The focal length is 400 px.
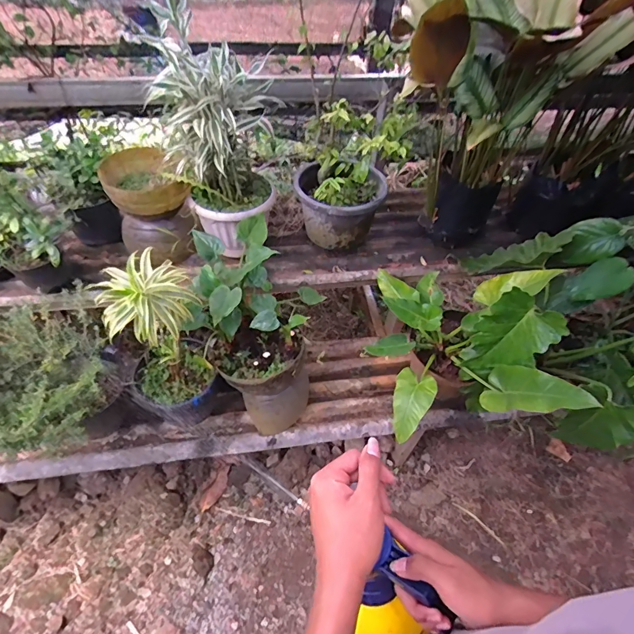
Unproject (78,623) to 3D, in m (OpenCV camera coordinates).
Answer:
(-0.710, 0.912, 1.179)

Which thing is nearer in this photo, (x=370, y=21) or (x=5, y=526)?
(x=5, y=526)

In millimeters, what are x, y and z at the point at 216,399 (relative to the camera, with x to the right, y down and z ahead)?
(-324, 266, 1281)

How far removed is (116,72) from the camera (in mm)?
1351

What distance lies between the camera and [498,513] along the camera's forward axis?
4.649 ft

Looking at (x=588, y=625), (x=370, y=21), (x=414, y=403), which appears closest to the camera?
(x=588, y=625)

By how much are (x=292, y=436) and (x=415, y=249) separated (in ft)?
2.385

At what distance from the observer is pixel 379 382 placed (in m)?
1.317

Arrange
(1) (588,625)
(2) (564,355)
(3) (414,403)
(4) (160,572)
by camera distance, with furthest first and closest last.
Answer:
(4) (160,572) → (2) (564,355) → (3) (414,403) → (1) (588,625)

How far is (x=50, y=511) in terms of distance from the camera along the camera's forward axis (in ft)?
4.599

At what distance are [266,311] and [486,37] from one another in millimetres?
862

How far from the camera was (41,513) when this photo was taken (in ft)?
4.590

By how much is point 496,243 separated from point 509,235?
5.7 cm

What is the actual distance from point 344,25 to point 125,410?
132.6 cm

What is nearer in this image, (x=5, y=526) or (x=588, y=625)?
(x=588, y=625)

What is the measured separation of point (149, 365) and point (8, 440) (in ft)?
1.327

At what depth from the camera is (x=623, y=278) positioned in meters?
0.998

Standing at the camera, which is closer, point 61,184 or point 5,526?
point 61,184

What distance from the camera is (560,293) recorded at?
110.7cm

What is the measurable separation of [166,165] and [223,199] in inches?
8.59

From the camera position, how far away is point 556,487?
1.476m

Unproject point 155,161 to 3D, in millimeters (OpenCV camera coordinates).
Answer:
(-517, -497, 1265)

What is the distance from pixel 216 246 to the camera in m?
0.999
